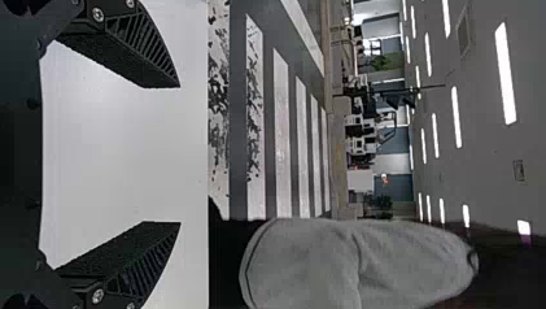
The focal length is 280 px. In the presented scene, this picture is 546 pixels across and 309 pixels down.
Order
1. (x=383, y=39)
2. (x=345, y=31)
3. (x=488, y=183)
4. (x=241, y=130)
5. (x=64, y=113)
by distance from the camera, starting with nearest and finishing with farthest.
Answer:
(x=64, y=113) → (x=241, y=130) → (x=488, y=183) → (x=345, y=31) → (x=383, y=39)

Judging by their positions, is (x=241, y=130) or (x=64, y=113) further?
(x=241, y=130)

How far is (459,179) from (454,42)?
9.177 ft

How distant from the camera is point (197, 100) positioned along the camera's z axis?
67.5cm

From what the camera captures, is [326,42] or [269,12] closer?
[269,12]

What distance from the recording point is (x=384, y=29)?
10910mm

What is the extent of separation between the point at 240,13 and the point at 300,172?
2363mm

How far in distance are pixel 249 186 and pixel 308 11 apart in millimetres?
4233

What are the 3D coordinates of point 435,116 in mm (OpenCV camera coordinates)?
(4528, -1071, 7744)

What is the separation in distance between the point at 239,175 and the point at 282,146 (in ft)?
3.85

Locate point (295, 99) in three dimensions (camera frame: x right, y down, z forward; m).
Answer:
(0.325, -0.815, 4.158)

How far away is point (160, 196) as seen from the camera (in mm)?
544

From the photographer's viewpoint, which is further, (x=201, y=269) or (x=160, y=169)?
(x=201, y=269)

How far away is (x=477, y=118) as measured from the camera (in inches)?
176.48

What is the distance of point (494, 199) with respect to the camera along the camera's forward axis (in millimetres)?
4004

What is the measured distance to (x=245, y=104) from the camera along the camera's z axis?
262.7 centimetres

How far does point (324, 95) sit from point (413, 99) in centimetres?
191.5

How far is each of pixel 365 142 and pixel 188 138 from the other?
9.24 metres

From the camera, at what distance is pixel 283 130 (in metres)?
3.61

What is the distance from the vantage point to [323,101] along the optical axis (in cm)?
633.9

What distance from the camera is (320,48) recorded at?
6.49 m

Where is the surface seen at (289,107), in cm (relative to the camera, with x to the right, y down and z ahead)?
(23.4, -65.7, 390.7)

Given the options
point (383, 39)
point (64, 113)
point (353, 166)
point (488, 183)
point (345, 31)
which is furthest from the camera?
point (383, 39)
